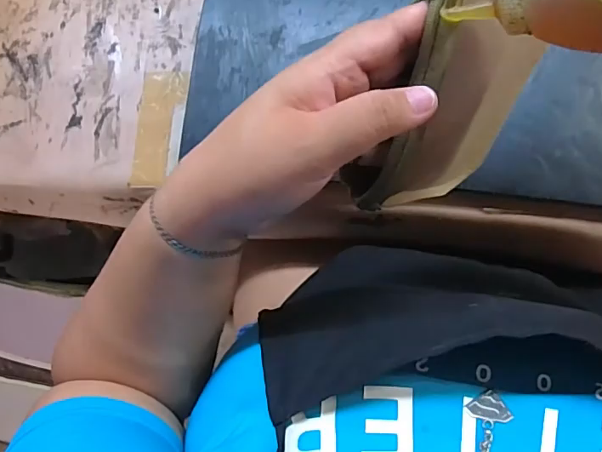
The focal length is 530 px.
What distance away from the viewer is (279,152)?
8.50 inches

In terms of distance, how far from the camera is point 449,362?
9.70 inches

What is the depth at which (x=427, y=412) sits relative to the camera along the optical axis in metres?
0.228

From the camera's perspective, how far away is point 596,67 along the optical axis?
39.1cm

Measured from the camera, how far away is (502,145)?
0.404 meters

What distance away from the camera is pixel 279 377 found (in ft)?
0.826

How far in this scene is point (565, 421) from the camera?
21.8cm

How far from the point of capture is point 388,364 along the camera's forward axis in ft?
0.746

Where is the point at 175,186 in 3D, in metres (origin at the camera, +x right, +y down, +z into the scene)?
(-0.060, -0.019, 0.245)

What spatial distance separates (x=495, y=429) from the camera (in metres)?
0.221
